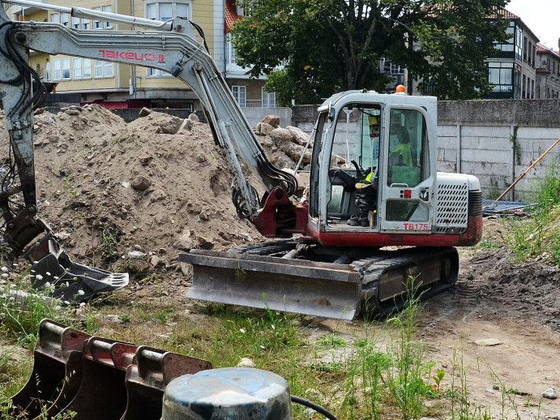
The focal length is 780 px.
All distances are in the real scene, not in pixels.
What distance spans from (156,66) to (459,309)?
457 centimetres

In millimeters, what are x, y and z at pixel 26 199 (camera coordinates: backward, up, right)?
(-8766, 109, -2750)

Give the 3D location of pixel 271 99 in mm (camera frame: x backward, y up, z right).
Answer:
(-42009, 5946, -411)

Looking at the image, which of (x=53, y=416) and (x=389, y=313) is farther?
(x=389, y=313)

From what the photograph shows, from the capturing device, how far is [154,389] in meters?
4.64

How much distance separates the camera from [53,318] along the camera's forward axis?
786 cm

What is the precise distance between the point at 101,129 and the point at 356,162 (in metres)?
6.27

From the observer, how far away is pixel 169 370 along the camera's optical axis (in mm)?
4589

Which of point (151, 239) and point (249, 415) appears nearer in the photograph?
point (249, 415)

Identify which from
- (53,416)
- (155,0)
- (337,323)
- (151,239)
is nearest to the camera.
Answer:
(53,416)

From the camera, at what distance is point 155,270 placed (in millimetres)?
10424

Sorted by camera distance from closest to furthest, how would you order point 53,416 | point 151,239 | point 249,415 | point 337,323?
point 249,415 < point 53,416 < point 337,323 < point 151,239

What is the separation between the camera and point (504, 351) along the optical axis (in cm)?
725

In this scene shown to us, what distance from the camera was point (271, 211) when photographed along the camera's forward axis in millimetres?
9405

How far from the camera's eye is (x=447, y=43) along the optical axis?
1137 inches

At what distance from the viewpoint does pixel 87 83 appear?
40167 millimetres

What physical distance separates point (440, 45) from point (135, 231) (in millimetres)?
19726

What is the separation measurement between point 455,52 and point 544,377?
80.4ft

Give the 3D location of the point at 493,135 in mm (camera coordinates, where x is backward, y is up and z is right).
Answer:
(-17290, 1707, 4839)

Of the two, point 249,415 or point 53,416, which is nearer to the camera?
point 249,415

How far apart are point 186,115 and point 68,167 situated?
9.68 meters

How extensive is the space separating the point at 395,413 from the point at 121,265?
19.4 ft

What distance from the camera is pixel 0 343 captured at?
7.44 metres
